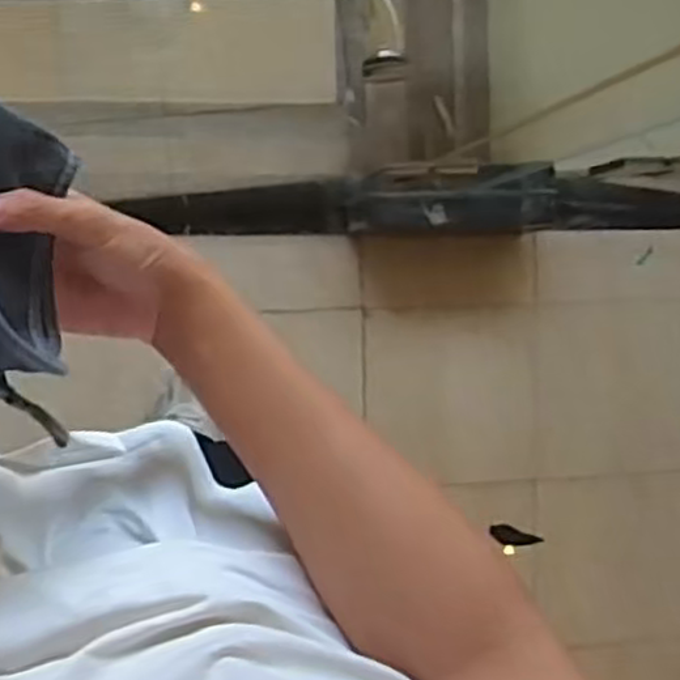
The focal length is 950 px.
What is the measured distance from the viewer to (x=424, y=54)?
1.485 metres

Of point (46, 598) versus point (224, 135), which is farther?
point (224, 135)

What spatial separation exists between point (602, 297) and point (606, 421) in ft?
0.648

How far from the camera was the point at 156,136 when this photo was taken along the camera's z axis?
1419 millimetres

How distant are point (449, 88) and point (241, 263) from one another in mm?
400

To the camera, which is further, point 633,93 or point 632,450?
point 632,450

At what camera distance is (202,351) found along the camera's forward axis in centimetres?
47.6

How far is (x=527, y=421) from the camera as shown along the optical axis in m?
1.516

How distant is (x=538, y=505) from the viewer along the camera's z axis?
1528mm

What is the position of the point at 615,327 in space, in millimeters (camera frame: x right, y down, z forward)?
(443, -18, 1596)

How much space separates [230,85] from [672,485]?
0.917 meters

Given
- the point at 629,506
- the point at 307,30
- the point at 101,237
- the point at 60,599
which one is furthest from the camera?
the point at 629,506

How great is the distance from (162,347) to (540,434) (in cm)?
111.0

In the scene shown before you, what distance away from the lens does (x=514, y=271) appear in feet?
5.033

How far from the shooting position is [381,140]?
1490 millimetres

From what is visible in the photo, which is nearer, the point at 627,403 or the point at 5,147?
the point at 5,147

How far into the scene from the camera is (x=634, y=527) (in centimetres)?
152.7

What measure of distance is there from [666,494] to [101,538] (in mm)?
1267

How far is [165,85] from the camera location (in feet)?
4.520

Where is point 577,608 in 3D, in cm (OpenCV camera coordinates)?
(38.1, 43.5, 154.9)

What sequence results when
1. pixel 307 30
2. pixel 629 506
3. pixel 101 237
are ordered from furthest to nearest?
pixel 629 506, pixel 307 30, pixel 101 237

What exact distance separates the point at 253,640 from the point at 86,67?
1154 mm

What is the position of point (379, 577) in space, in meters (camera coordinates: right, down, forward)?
(0.018, 0.108, 0.429)
